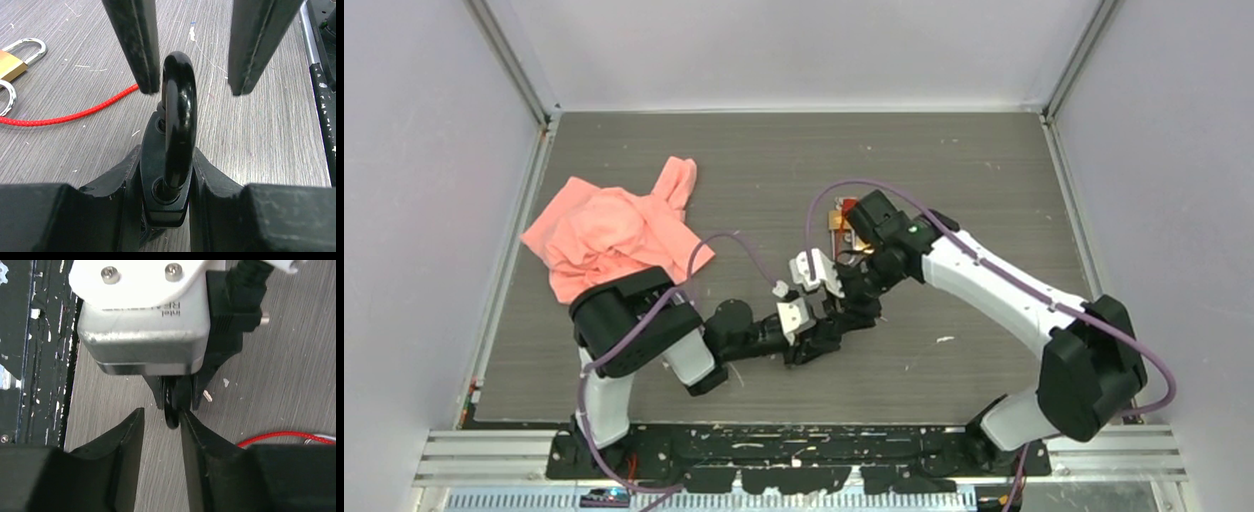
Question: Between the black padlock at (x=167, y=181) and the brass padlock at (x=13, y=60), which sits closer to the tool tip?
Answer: black padlock

